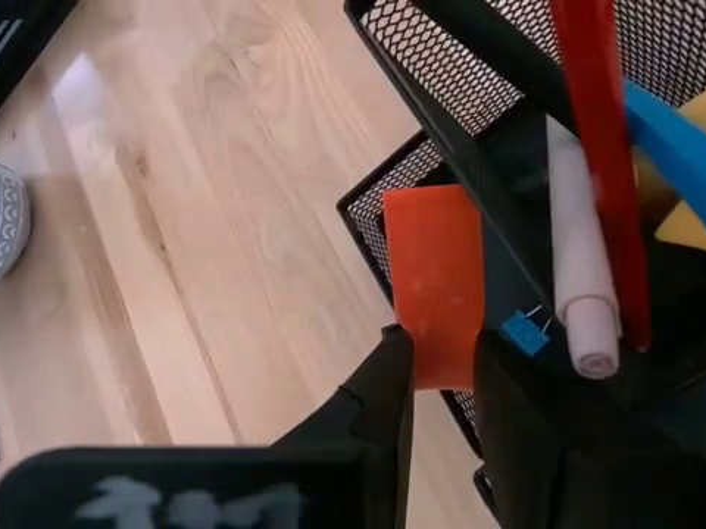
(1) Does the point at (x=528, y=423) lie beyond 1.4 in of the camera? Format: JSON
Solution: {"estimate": true}
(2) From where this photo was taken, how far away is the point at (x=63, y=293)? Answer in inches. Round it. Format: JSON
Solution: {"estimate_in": 13}
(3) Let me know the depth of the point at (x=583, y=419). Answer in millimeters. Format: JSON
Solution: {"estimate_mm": 62}
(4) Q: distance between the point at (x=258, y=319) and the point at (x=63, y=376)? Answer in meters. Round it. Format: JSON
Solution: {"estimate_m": 0.17}
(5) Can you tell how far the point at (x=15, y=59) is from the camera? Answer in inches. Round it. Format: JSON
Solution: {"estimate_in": 15}
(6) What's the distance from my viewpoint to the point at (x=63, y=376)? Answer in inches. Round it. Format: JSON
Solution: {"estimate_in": 13}
